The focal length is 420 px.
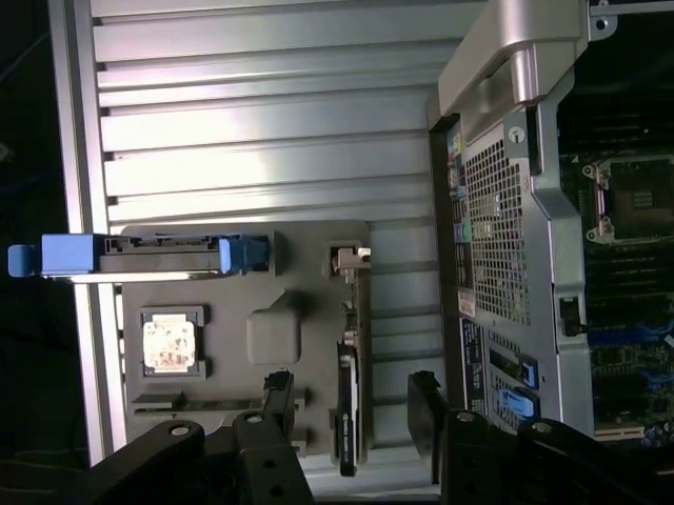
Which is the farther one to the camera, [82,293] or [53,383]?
[53,383]

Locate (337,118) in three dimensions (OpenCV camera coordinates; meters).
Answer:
(0.001, -0.124, 0.369)

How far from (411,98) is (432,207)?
3.91 inches

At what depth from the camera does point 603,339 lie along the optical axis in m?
0.356

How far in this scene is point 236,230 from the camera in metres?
0.364

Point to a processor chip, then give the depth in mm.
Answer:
(170,343), 350 mm

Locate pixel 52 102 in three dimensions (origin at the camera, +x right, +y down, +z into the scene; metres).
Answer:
(-0.827, -0.453, 1.194)

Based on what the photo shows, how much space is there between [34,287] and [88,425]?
1050 millimetres

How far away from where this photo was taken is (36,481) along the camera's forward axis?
1.212 meters

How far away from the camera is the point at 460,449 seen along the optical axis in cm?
8.9

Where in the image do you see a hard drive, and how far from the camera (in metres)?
[159, 256], 0.216 metres

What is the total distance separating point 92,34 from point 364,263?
1.097 ft

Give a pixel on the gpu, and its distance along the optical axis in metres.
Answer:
[347, 422], 0.294 metres

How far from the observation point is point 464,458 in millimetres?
86

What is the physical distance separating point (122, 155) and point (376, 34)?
0.252 metres

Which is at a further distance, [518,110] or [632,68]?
[632,68]

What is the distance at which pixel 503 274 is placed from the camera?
0.262 m

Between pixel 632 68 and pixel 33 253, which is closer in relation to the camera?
pixel 33 253

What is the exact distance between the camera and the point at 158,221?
37.2cm

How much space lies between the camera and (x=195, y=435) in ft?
0.310
